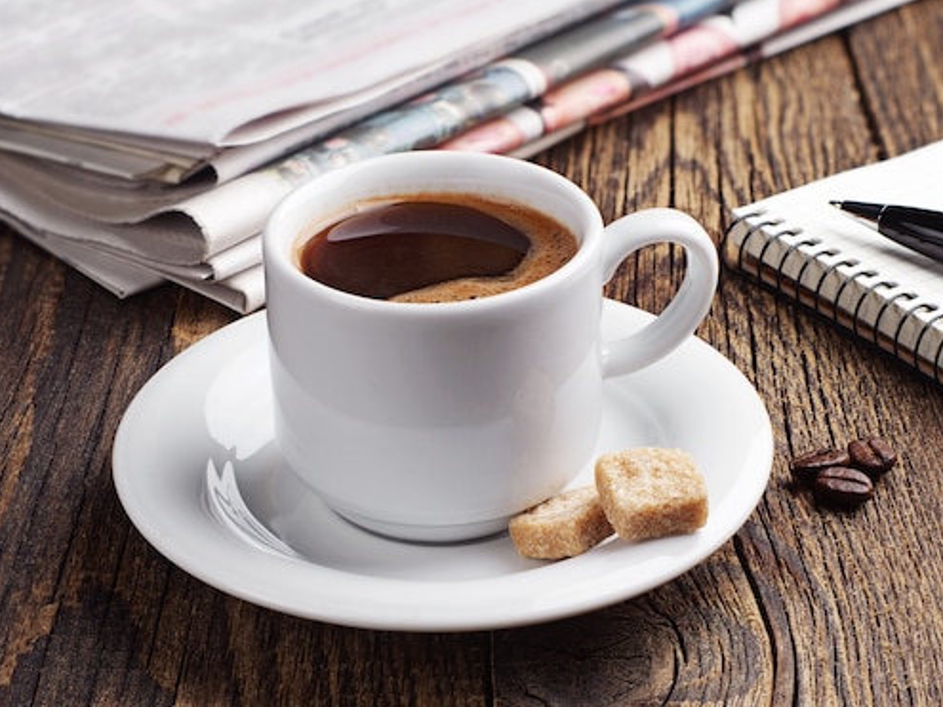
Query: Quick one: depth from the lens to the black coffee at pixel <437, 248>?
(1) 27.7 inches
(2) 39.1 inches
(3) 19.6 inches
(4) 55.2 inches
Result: 3
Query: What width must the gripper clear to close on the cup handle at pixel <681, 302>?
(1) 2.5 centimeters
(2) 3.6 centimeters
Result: 1
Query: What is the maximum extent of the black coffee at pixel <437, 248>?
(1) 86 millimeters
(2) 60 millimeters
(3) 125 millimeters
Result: 2
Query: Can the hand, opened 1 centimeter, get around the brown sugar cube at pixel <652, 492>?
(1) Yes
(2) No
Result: 2
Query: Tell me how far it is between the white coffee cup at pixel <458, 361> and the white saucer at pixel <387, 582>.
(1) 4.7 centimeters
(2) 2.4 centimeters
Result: 1
